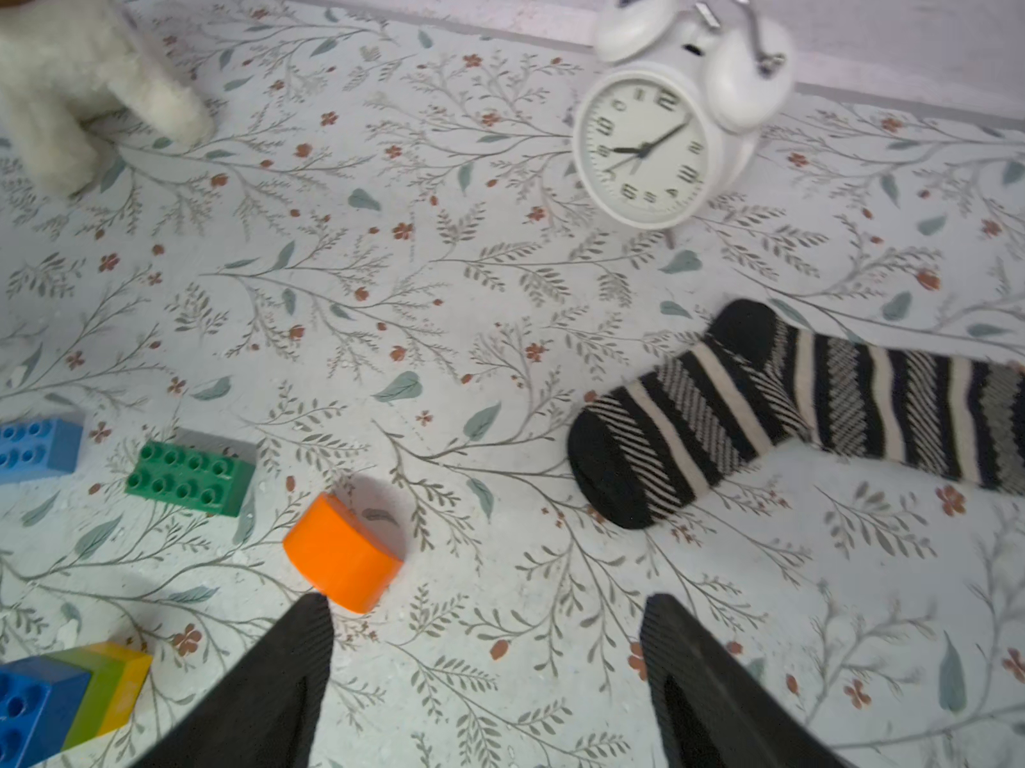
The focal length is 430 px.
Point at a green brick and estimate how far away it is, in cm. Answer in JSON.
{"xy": [202, 481], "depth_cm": 26.1}
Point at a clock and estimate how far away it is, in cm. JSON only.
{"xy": [672, 116], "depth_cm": 26.1}
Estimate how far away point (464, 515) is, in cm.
26.7
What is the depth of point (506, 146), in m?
0.374
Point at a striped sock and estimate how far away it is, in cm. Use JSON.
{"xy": [954, 417], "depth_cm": 27.2}
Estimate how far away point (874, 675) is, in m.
0.230
